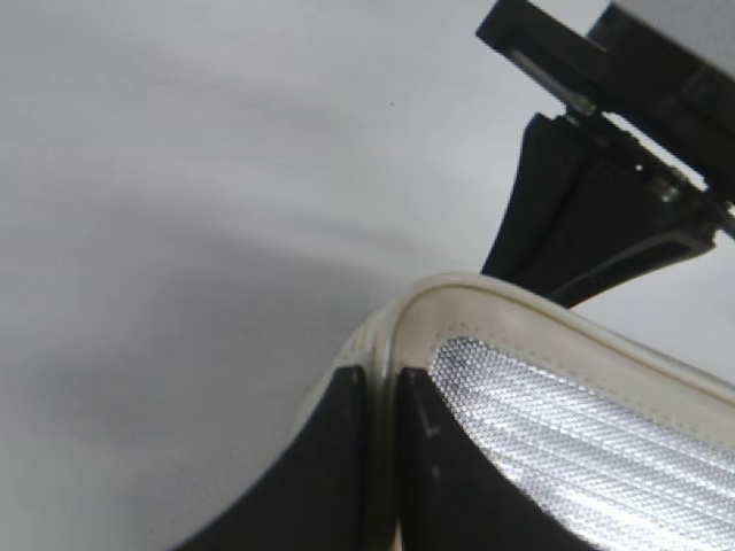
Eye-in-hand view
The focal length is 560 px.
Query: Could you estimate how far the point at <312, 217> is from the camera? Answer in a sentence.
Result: I'd say 270 mm.
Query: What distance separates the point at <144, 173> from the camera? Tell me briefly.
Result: About 264 mm from the camera.
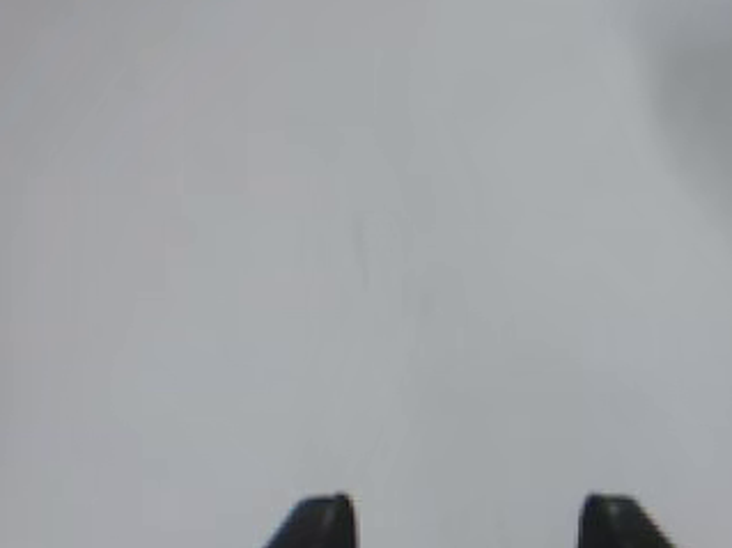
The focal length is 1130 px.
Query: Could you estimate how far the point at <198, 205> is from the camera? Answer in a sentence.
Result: I'd say 472 mm.
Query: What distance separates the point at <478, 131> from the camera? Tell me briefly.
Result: About 485 mm from the camera.
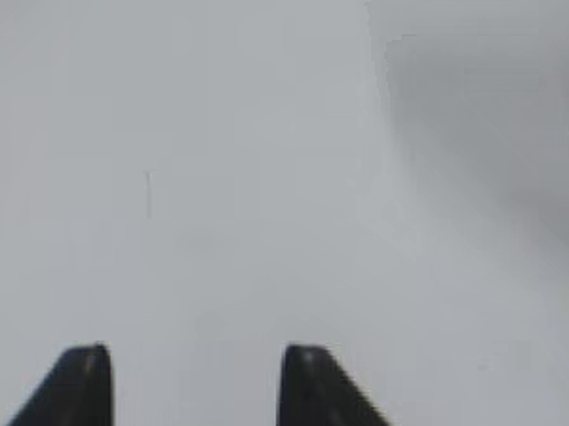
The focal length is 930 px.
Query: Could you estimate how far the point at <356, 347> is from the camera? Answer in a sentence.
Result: I'd say 418 mm.
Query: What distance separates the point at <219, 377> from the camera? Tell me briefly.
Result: About 401 mm from the camera.
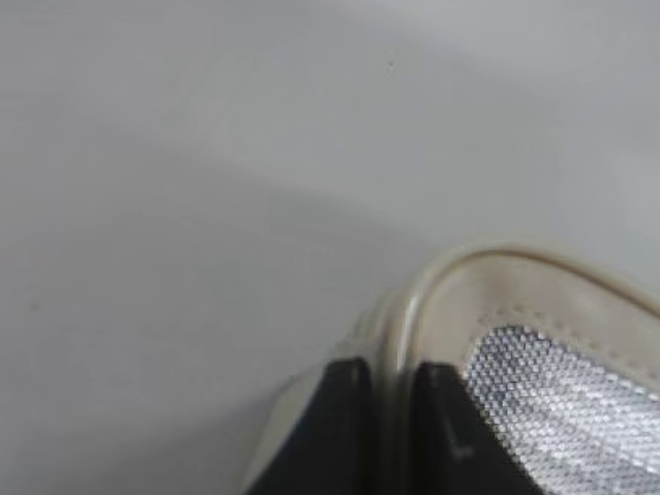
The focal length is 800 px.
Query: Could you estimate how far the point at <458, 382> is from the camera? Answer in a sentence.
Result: I'd say 110 mm.
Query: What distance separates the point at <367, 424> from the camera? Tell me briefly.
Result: About 103 mm from the camera.
